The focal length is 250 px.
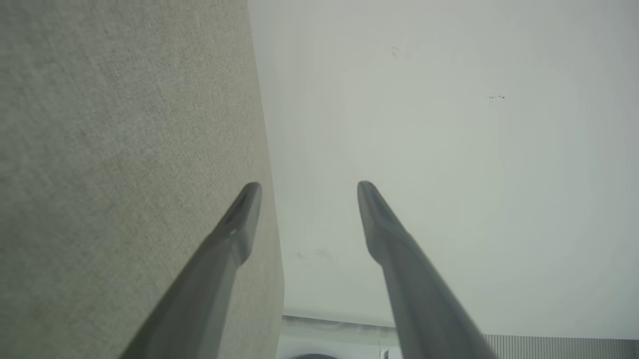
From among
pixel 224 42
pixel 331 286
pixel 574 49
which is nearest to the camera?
pixel 224 42

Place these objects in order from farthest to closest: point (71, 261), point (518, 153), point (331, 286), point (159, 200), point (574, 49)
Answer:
point (331, 286) → point (518, 153) → point (574, 49) → point (159, 200) → point (71, 261)

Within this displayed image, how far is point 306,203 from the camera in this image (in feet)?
2.602

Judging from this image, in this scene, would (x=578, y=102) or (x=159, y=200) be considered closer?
(x=159, y=200)

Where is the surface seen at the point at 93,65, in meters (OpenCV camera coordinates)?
(-0.109, -0.052, 0.112)

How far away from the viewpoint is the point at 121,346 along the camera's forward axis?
0.449ft

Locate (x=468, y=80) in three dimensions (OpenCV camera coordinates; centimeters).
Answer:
(33.7, -20.8, 54.2)

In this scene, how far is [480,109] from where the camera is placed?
0.576 m

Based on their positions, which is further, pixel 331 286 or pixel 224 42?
pixel 331 286

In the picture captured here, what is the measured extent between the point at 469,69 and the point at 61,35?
641 mm

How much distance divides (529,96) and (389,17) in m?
0.380

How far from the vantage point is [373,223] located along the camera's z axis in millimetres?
82

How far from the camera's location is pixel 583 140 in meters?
0.591

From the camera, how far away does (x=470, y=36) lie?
49.3cm

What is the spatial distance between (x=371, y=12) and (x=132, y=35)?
481mm

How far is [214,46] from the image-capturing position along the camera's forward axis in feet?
0.700

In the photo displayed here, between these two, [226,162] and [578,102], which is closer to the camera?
[226,162]

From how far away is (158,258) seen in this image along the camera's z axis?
0.162m

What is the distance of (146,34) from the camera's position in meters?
0.140

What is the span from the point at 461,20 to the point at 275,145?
51.1 centimetres

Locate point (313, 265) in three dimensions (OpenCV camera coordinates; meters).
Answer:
(-0.023, 0.373, 0.975)

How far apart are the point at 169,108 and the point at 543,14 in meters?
0.682

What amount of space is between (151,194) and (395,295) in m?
0.155
